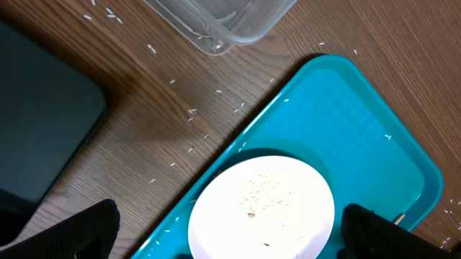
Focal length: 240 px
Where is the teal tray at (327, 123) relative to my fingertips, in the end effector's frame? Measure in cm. 12.1 centimetres to the right, 4.9 centimetres down and 19.7 centimetres forward
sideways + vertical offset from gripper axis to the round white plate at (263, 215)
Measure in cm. 4.1 centimetres to the right and 15.8 centimetres down
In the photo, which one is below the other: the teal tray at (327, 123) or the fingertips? the fingertips
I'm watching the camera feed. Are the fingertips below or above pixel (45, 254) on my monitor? above
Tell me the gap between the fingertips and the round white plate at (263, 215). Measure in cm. 22.2 centimetres
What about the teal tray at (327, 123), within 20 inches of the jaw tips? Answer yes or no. yes
